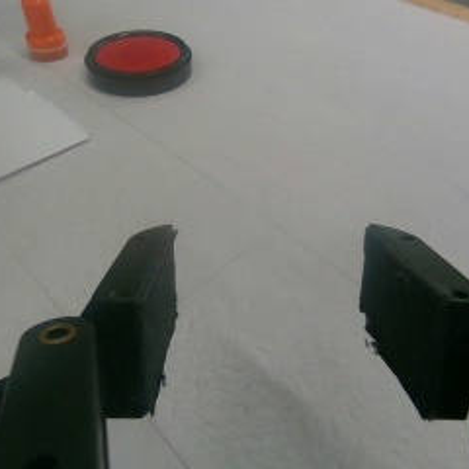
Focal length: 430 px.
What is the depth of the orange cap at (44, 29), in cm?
27.7
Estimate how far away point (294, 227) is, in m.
0.190
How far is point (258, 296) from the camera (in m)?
0.164
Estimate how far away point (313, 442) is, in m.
0.128
